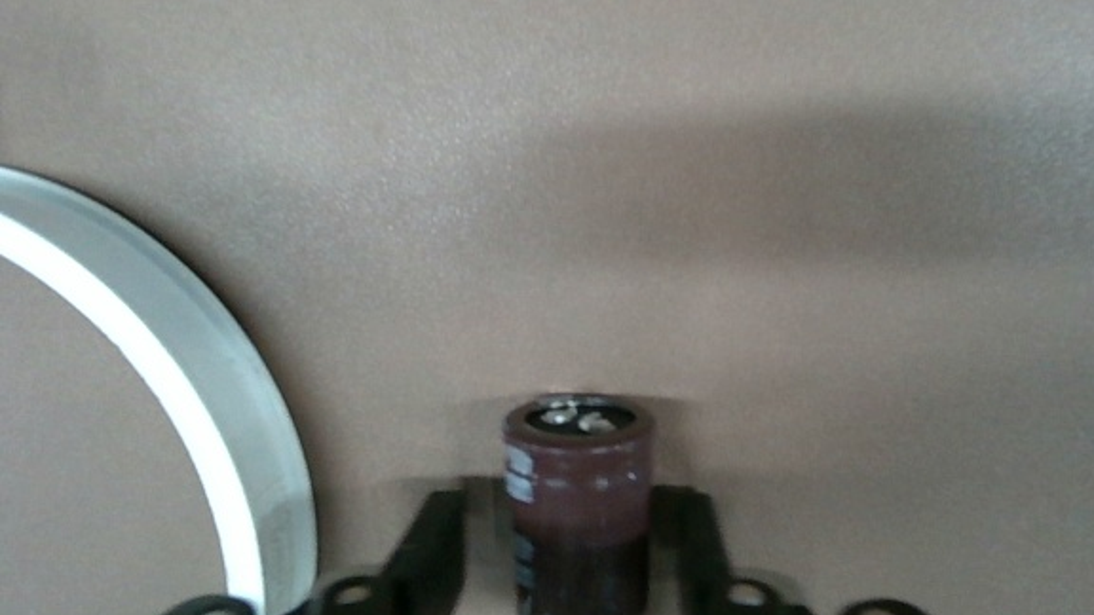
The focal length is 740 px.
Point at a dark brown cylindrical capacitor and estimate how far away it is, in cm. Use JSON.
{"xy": [580, 450], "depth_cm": 12.9}
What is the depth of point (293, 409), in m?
0.161
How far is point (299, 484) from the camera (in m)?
0.157
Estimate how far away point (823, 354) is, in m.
0.149
